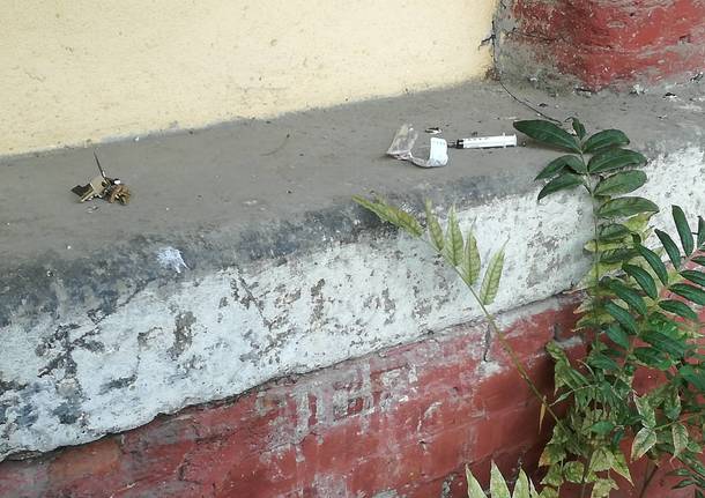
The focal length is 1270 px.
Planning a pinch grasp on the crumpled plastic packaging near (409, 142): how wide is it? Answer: 4.5 centimetres.
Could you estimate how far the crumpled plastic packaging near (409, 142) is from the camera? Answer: 184.0 centimetres.
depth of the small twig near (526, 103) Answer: 206.4 centimetres.
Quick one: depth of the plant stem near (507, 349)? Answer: 179.7 centimetres.
